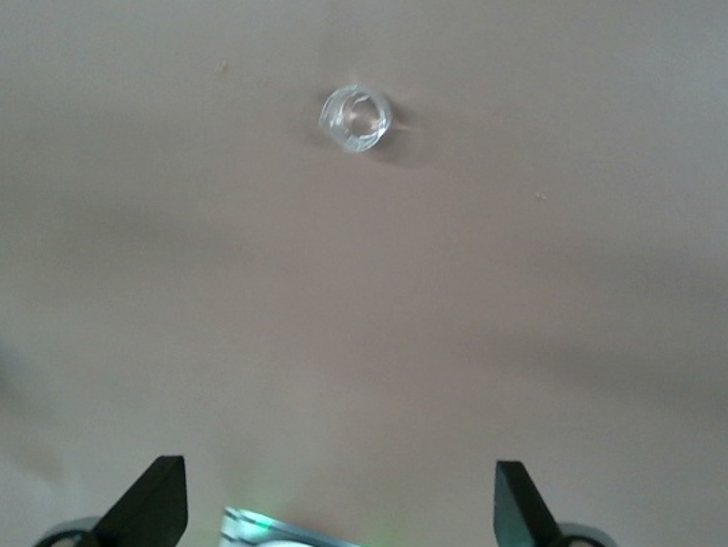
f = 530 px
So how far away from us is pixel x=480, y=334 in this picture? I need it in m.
~0.509 m.

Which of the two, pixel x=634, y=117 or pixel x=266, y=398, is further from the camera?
Pixel x=266, y=398.

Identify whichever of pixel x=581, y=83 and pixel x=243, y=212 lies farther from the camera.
Pixel x=243, y=212.

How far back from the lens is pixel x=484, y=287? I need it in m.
~0.491 m.

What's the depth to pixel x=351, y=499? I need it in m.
~0.611 m.

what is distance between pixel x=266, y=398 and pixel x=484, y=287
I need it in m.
~0.269 m.

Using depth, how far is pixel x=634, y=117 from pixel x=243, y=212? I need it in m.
~0.353 m.

